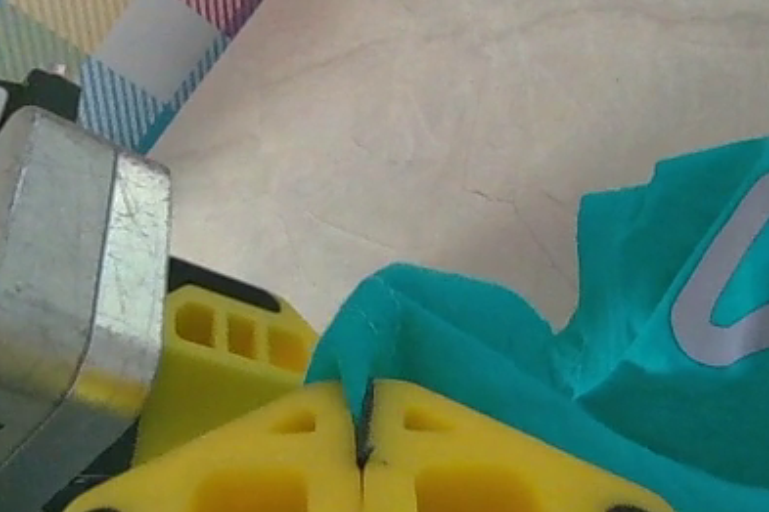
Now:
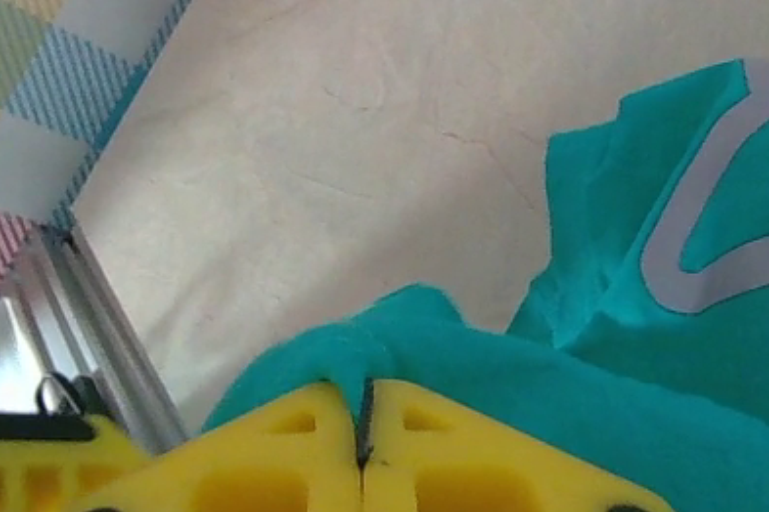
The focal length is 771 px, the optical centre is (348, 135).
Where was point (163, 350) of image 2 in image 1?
hidden
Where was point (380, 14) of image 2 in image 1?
[416, 74]
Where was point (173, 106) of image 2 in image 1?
[199, 146]
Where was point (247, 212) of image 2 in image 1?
[266, 253]
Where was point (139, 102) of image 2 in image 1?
[166, 140]
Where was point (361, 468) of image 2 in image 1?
on the gripper
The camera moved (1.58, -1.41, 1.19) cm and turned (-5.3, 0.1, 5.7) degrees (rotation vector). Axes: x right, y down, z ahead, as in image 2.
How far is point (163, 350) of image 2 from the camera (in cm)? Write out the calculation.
In image 1: hidden, so can't triangulate
Depth by eye ≈ 49.5 cm
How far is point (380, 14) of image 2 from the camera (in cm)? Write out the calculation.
In image 1: (416, 74)
Lens distortion: small
With the camera's turn undone = (416, 74) rotated by (5.3, -0.1, -5.7) degrees = (405, -5)
Disparity in x = 405 - 380 = 25 px
Pixels from centre = 405 - 348 = 57 px
Depth = (focal length · move right - pixels from centre · move ahead) / disparity = (771 · 1.58 - 57 · 1.19) / 25 = (1218.18 - 67.83) / 25 = 1150.35 / 25 = 46.0 cm
